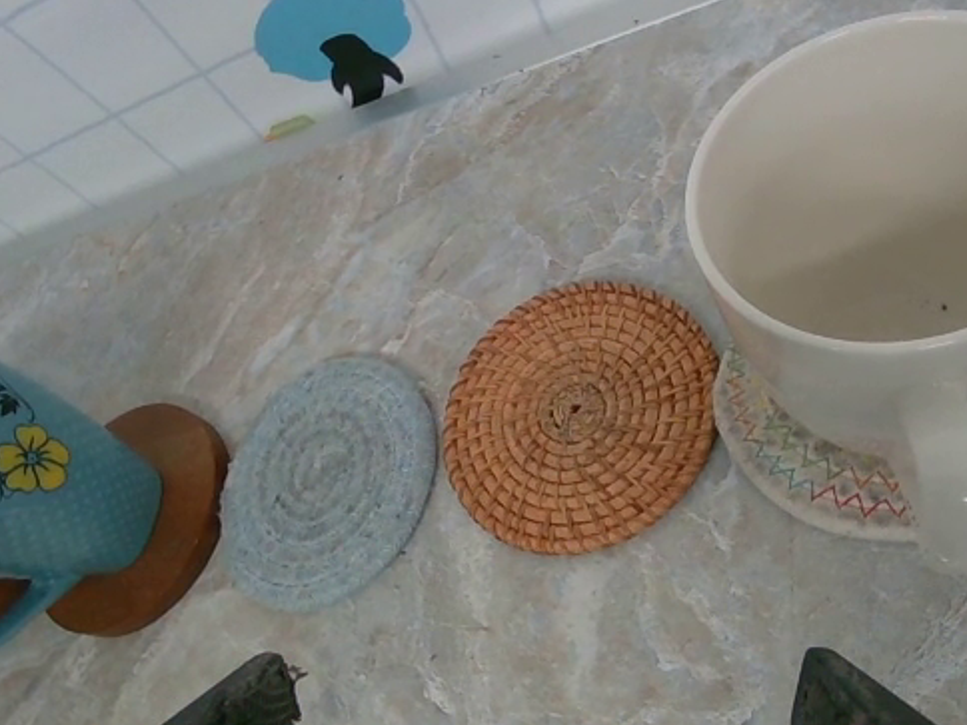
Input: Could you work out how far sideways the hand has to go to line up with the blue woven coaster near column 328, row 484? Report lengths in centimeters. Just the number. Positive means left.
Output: 8.5
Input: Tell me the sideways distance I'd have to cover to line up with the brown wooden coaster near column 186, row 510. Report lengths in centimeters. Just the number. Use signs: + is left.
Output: 15.3
